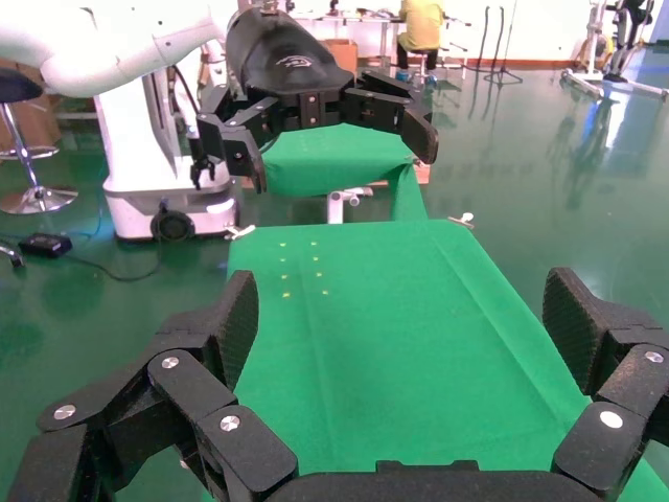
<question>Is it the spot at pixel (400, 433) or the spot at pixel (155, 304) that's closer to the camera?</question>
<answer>The spot at pixel (400, 433) is closer to the camera.</answer>
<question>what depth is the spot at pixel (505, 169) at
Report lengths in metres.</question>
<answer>Its depth is about 2.79 m.</answer>
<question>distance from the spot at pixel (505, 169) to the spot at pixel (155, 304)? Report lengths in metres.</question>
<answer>Looks like 2.15 m.</answer>
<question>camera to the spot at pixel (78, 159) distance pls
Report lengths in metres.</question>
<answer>Depth: 2.96 m.</answer>
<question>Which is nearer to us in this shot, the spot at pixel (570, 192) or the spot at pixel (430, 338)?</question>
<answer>The spot at pixel (430, 338), by the look of it.</answer>
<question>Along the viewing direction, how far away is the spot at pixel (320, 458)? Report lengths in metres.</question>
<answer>Depth: 0.59 m.</answer>
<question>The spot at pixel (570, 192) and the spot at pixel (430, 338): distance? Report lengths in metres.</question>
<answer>~2.16 m</answer>
